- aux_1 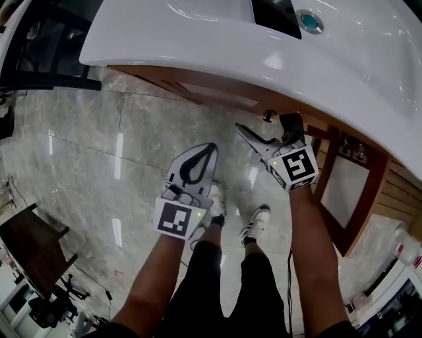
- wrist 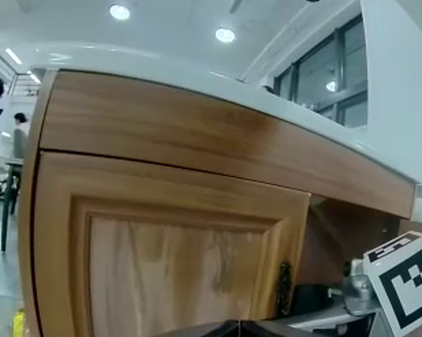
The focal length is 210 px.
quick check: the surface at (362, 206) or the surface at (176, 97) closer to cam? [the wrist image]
The surface at (176, 97).
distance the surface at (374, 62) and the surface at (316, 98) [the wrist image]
1.70 m.
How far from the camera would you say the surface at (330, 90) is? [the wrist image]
3.80 m.
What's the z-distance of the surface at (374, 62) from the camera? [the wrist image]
2.47 m.
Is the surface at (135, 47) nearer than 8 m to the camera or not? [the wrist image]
Yes.
